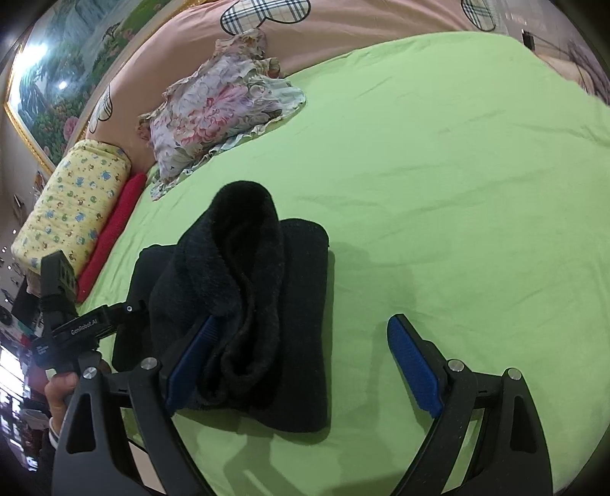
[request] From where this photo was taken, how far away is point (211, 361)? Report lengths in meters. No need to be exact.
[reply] About 0.10 m
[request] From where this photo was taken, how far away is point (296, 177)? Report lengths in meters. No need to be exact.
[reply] About 0.25 m
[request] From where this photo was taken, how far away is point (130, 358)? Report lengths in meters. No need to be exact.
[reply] About 0.17 m
